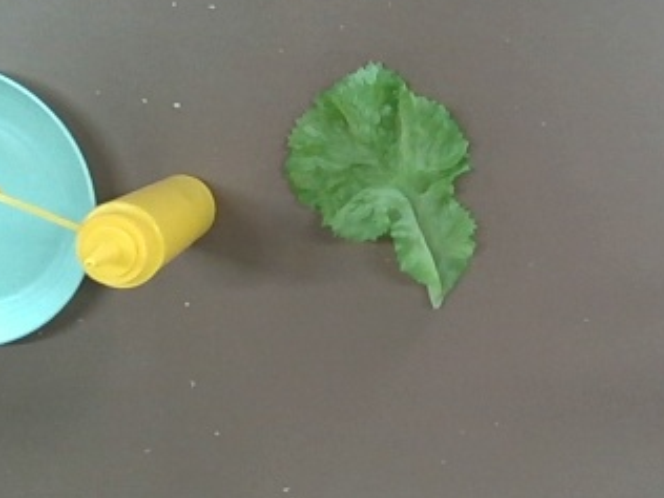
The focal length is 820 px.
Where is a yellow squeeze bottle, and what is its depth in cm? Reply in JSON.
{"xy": [135, 232], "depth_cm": 42.8}
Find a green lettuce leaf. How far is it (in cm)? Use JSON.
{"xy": [379, 154], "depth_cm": 55.7}
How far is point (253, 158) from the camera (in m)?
0.569
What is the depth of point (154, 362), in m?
0.597
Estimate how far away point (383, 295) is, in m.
0.586
